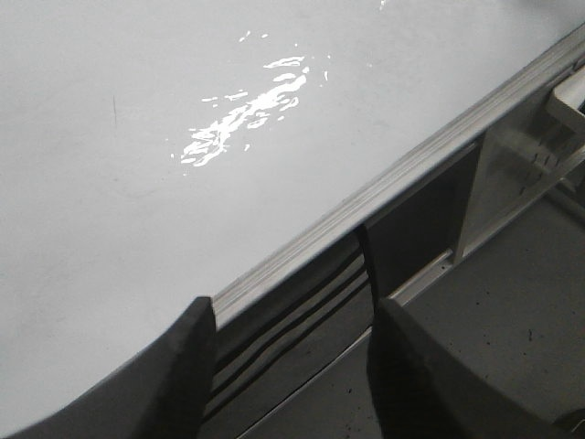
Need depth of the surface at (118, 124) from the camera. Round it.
25 centimeters
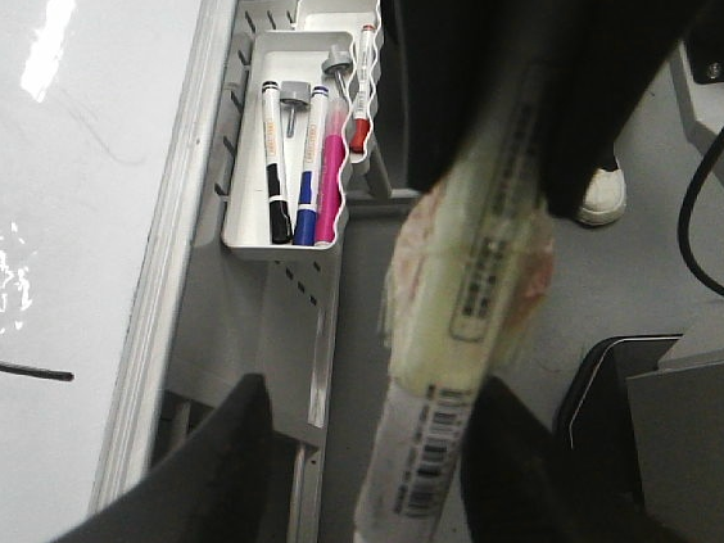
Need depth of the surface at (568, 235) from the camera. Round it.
115 centimeters
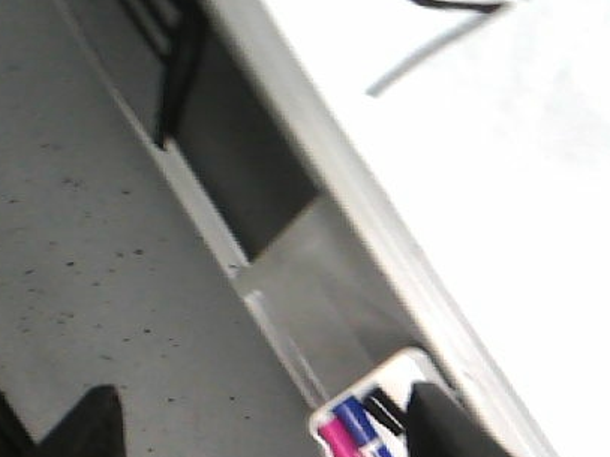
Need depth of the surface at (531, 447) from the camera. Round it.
31 centimeters
